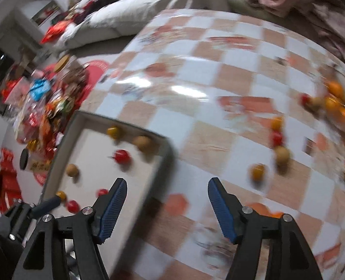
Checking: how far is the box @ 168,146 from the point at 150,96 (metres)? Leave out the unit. 0.116
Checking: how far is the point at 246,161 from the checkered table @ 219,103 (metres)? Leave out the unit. 0.094
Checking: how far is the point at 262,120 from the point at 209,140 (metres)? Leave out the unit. 0.087
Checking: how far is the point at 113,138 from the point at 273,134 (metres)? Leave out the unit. 0.238
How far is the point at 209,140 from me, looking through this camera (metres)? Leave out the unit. 0.201
